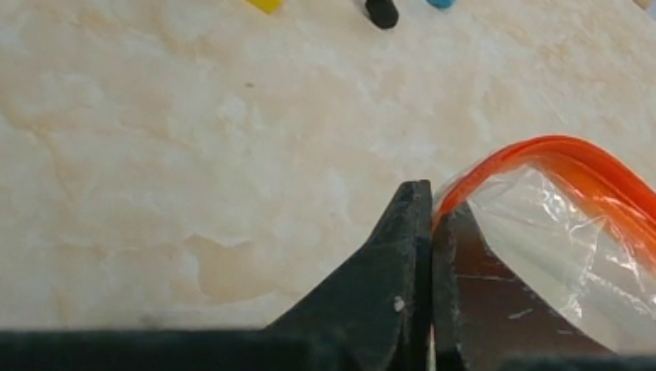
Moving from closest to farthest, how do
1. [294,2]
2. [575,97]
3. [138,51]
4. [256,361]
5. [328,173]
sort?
[256,361], [138,51], [328,173], [294,2], [575,97]

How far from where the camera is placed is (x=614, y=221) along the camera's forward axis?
0.146 meters

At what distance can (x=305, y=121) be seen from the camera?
38.2 centimetres

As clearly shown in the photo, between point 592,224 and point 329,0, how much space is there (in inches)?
12.27

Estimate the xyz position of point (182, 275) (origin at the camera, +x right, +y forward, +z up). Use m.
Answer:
(-0.058, 0.312, -0.036)

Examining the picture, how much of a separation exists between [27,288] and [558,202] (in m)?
0.203

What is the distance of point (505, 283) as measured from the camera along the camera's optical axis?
9.3 centimetres

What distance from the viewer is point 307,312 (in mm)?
87

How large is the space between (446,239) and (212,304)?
0.217 meters

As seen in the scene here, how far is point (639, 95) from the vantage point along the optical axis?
24.35 inches

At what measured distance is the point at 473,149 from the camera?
1.477 feet

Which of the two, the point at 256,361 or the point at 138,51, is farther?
the point at 138,51

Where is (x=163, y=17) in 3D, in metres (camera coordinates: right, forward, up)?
(-0.078, 0.357, 0.081)

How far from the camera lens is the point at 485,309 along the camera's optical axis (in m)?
0.085

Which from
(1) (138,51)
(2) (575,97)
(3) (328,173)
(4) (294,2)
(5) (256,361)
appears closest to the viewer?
(5) (256,361)

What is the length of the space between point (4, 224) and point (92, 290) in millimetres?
39

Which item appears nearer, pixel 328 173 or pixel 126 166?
pixel 126 166

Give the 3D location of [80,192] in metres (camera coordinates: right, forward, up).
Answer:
(-0.095, 0.302, -0.002)

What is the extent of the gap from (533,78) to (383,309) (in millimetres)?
471

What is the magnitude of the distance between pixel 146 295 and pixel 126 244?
0.022m

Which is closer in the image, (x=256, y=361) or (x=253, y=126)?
(x=256, y=361)

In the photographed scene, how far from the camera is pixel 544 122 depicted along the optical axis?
0.510 m

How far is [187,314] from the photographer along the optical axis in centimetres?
30.8
